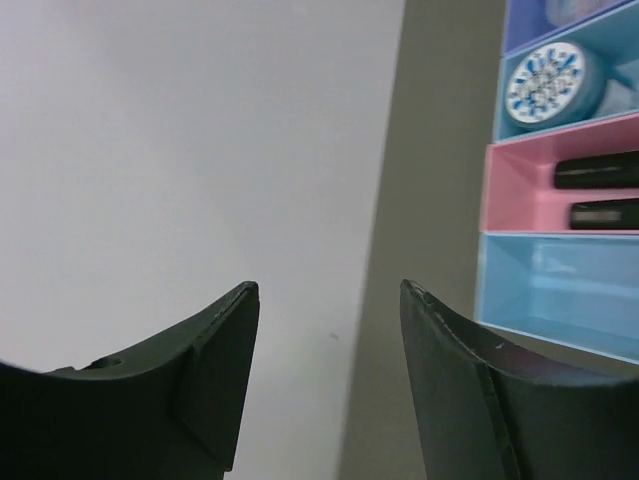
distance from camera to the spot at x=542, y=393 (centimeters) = 4.8
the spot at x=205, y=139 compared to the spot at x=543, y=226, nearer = spot at x=543, y=226
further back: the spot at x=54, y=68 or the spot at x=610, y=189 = spot at x=54, y=68
